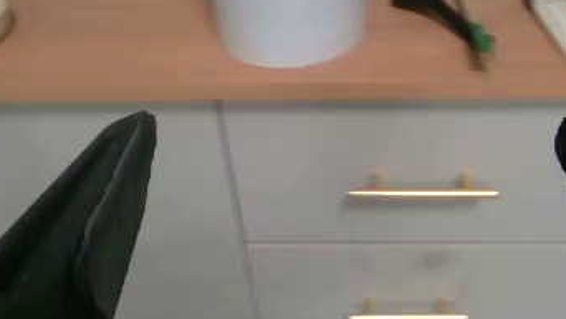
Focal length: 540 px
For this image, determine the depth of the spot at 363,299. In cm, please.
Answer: approx. 70.3 cm
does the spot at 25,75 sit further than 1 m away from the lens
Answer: nope
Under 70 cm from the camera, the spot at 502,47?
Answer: yep
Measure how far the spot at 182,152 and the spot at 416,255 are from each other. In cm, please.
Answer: approx. 29.8 cm
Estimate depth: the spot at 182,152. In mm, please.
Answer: approx. 553 mm
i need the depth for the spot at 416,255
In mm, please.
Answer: approx. 638 mm
